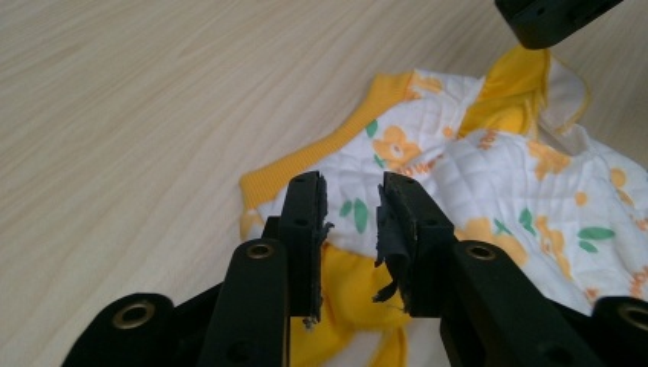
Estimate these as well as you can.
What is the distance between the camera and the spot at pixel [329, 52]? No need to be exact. 9 inches.
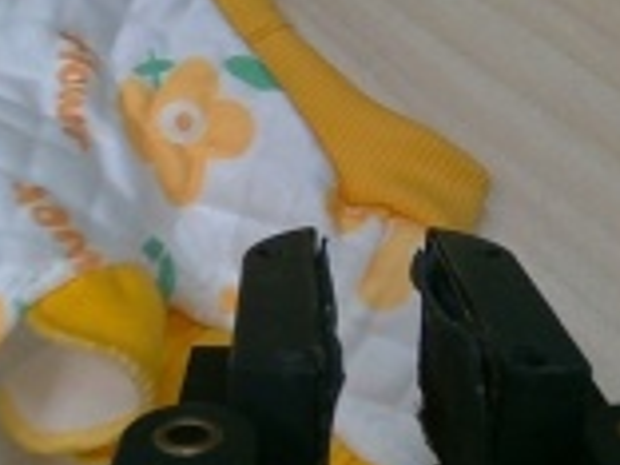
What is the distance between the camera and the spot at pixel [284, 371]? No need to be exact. 3 inches.
